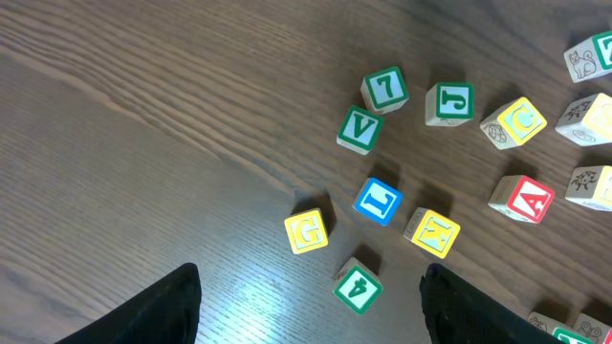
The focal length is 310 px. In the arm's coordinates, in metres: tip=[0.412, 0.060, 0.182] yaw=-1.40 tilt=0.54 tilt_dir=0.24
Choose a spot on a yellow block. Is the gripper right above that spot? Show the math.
Yellow block: at (304, 225)
Going straight down, the gripper lands at: (314, 229)
Offset right in the picture ≈ -0.008 m
Offset up in the picture ≈ 0.002 m
Picture right, in the arm's axes = (cos(yaw), sin(yaw)) = (cos(-1.40), sin(-1.40)) = (0.170, -0.985)
Picture up, in the arm's axes = (-sin(yaw), cos(yaw)) = (0.985, 0.170)
Move = offset right × picture right + offset up × picture up = -0.008 × (0.170, -0.985) + 0.002 × (0.985, 0.170) = (0.001, 0.008) m
New position = tip + move = (0.412, 0.060) + (0.001, 0.008) = (0.413, 0.068) m
Length of the move = √(0.001² + 0.008²) = 0.008 m
Lined up (within 0.02 m)? 0.008 < 0.02, so yes
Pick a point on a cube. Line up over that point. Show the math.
Cube: at (383, 86)
Going straight down, the gripper lands at: (314, 229)
Offset right in the picture ≈ 0.056 m
Offset up in the picture ≈ 0.118 m
Picture right, in the arm's axes = (cos(yaw), sin(yaw)) = (cos(-1.40), sin(-1.40)) = (0.170, -0.985)
Picture up, in the arm's axes = (-sin(yaw), cos(yaw)) = (0.985, 0.170)
Move = offset right × picture right + offset up × picture up = 0.056 × (0.170, -0.985) + 0.118 × (0.985, 0.170) = (0.126, -0.035) m
New position = tip + move = (0.412, 0.060) + (0.126, -0.035) = (0.538, 0.025) m
Length of the move = √(0.126² + (-0.035)²) = 0.131 m
Lined up before moving (within 0.02 m)? 0.131 ≥ 0.02, so no
